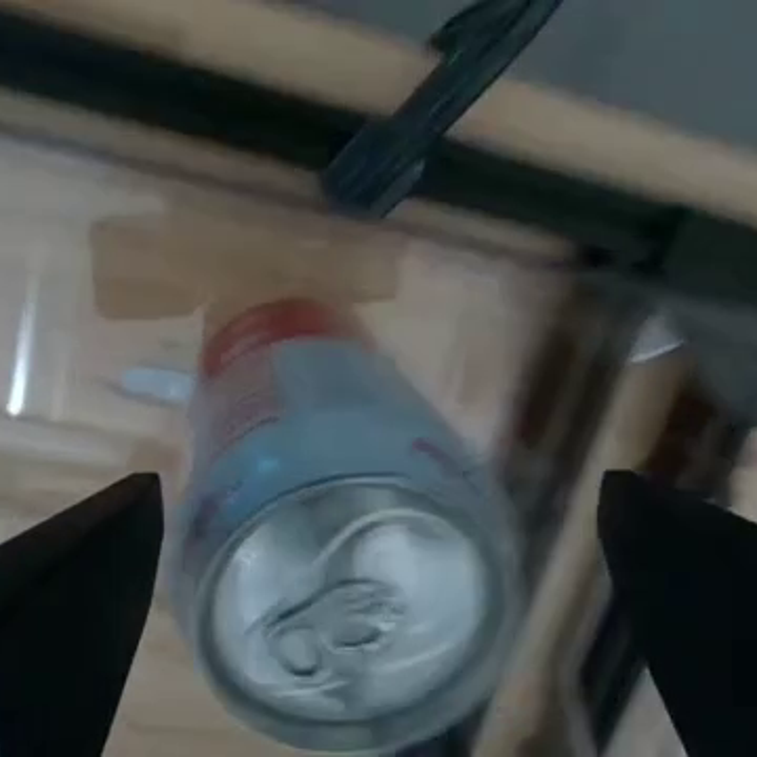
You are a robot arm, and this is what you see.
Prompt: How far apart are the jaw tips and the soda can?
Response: About 20 millimetres straight-line.

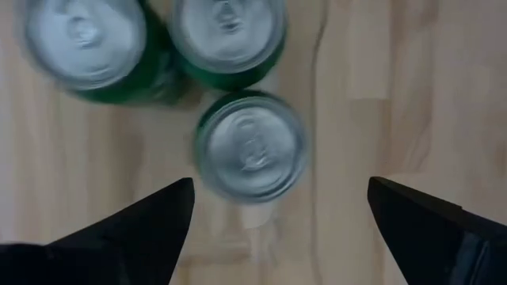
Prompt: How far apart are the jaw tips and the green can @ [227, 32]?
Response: About 77 millimetres straight-line.

